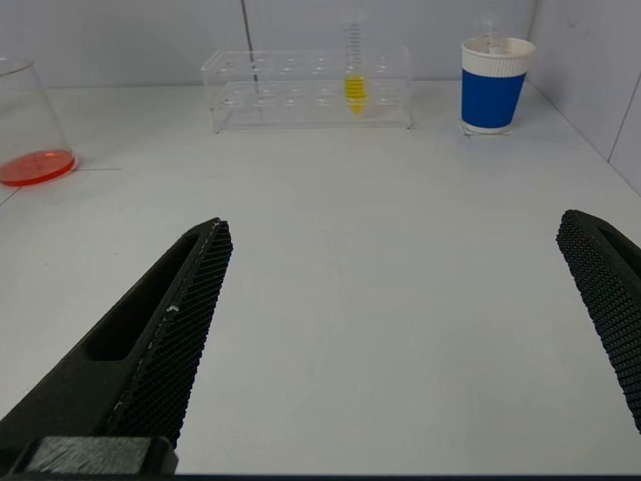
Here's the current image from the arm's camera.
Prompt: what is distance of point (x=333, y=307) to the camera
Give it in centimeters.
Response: Approx. 29.3 centimeters.

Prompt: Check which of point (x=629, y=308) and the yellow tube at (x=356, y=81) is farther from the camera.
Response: The yellow tube at (x=356, y=81).

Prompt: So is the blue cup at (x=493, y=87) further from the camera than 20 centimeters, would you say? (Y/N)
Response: Y.

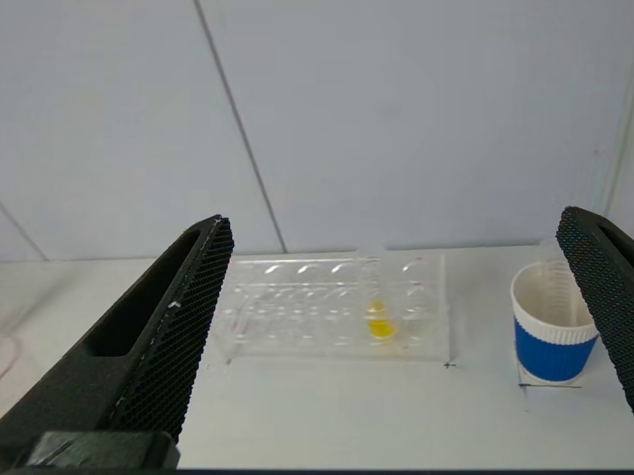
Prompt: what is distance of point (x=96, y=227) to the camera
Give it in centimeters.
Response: Approx. 65.0 centimeters.

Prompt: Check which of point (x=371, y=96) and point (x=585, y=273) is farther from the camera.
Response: Point (x=371, y=96).

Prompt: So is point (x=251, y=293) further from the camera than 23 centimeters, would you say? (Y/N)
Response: Y.

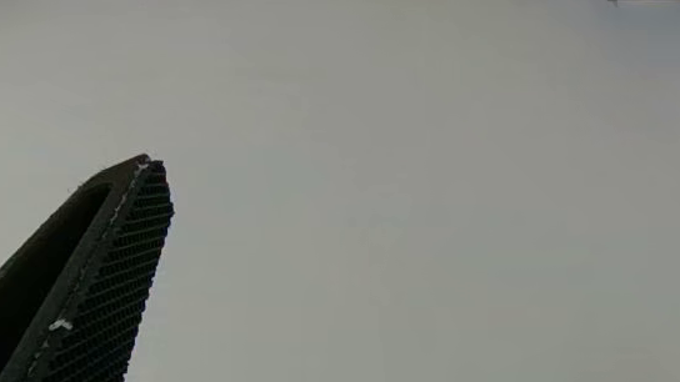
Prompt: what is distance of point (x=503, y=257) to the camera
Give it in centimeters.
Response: Approx. 31.3 centimeters.

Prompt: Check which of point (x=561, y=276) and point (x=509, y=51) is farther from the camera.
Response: Point (x=509, y=51).

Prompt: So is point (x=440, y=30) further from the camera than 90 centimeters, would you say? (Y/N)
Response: N.

